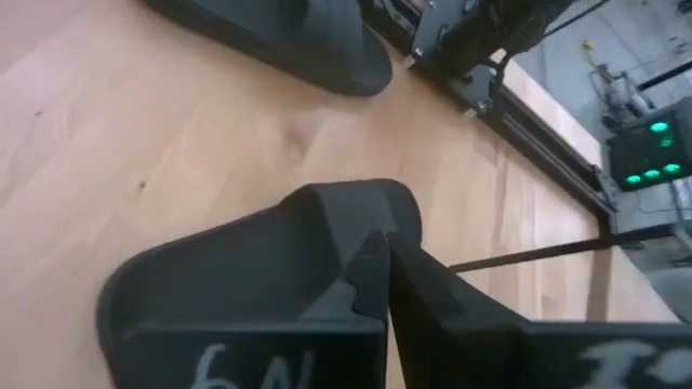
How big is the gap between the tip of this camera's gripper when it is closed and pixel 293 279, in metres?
0.127

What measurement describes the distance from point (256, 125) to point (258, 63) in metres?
0.063

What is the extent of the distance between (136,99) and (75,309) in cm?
13.8

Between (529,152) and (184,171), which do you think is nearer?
(184,171)

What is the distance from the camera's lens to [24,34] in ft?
0.713

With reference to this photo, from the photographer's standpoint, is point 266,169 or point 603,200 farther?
point 603,200

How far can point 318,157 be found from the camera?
30.7 centimetres

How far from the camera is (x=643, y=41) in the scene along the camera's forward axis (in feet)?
13.048

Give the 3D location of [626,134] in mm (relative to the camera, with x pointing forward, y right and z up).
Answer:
(3010, 2440, 507)

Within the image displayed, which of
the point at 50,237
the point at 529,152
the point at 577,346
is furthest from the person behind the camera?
the point at 529,152

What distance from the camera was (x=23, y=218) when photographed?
0.618ft

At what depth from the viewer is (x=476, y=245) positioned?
38.2cm

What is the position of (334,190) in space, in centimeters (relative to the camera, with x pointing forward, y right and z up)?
(22.9, -0.7, 0.2)

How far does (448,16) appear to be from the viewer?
17.92 inches

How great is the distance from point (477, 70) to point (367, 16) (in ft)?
0.539

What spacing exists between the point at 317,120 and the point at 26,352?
0.807ft

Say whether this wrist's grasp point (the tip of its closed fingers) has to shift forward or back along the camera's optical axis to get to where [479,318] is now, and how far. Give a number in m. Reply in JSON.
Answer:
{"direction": "back", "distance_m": 0.052}

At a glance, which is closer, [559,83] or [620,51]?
[559,83]

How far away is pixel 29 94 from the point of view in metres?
0.208

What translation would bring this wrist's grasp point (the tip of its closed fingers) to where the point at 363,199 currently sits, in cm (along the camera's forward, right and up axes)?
(13.6, 0.3, 1.4)

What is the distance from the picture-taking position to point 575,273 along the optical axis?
47.0 centimetres

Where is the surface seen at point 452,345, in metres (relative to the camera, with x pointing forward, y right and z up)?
(0.053, 0.016, -0.023)

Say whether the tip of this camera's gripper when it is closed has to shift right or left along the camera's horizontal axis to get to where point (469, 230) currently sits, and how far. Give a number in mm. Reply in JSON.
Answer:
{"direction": "right", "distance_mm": 126}

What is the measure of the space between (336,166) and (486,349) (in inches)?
10.84

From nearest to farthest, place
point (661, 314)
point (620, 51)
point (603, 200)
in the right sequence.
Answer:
1. point (661, 314)
2. point (603, 200)
3. point (620, 51)

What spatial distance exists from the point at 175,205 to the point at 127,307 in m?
0.075

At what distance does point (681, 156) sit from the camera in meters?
2.588
